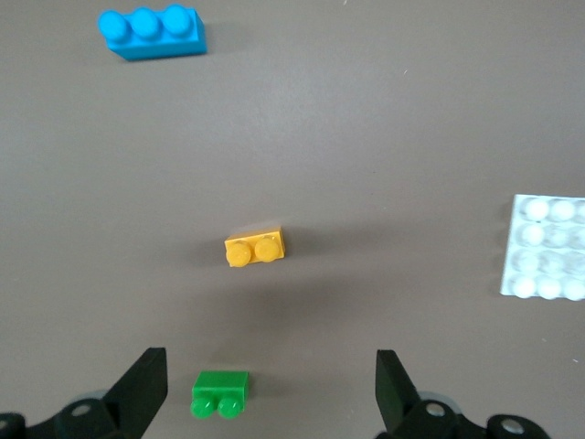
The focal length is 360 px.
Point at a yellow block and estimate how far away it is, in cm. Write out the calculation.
Location: (260, 246)
Endpoints: (226, 252), (284, 243)
Size in the image = √((284 − 226)² + (252 − 243)²) = 59 px
Real size ≈ 6.4 cm
Depth = focal length × real size ÷ size in the image = 360 × 6.4 ÷ 59 = 39.1 cm
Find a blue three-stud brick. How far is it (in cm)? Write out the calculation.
Location: (144, 34)
Endpoints: (104, 37), (202, 28)
Size in the image = √((202 − 104)² + (37 − 28)²) = 98 px
Real size ≈ 9.6 cm
Depth = focal length × real size ÷ size in the image = 360 × 9.6 ÷ 98 = 35.3 cm
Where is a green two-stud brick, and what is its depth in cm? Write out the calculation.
Location: (220, 390)
Endpoints: (192, 395), (247, 395)
Size in the image = 247 − 192 = 55 px
Real size ≈ 6.7 cm
Depth = focal length × real size ÷ size in the image = 360 × 6.7 ÷ 55 = 43.9 cm
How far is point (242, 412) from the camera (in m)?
0.48
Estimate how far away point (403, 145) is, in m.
0.42
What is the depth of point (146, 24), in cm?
34.6
